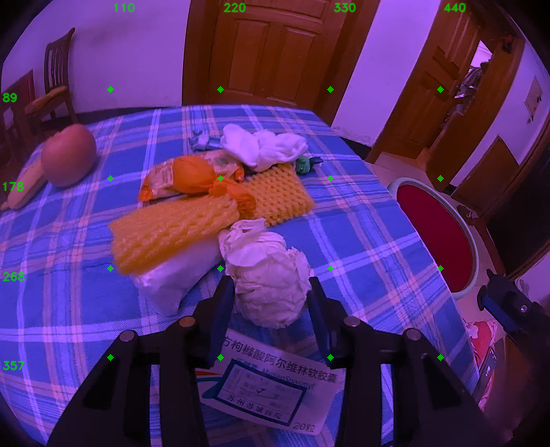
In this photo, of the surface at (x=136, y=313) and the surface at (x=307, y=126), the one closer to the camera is the surface at (x=136, y=313).
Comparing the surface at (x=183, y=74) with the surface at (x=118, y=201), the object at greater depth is the surface at (x=183, y=74).
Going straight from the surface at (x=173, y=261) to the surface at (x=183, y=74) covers one hundred thirty-three centimetres.
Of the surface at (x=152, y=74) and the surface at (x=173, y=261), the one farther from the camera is the surface at (x=152, y=74).
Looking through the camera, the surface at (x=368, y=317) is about fifteen centimetres away.
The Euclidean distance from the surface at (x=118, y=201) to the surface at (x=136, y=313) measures eleven centimetres.
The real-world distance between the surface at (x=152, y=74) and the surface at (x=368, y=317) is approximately one hundred fifty-three centimetres.
